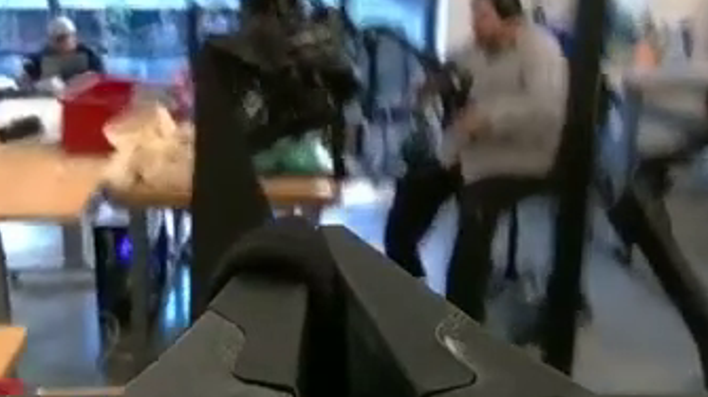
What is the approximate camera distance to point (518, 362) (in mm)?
67

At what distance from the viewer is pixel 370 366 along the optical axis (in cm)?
7.7

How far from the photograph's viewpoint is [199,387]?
5.9cm

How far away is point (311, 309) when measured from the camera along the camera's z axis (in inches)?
3.22

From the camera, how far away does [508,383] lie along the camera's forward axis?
0.06 m
